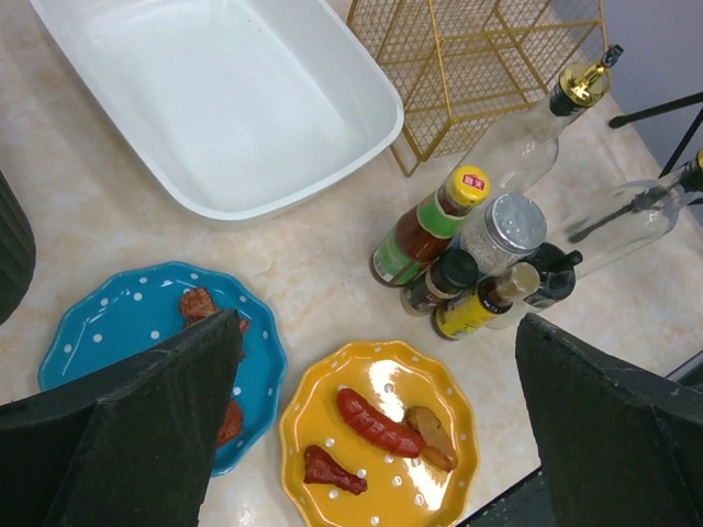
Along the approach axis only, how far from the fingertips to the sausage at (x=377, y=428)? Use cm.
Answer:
8.2
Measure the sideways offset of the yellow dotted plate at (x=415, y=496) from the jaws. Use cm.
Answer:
4.0 to the right
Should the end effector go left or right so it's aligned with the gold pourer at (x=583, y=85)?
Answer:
right
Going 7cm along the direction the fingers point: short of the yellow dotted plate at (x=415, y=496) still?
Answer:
no
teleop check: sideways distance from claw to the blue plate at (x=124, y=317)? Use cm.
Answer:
22.5 to the left
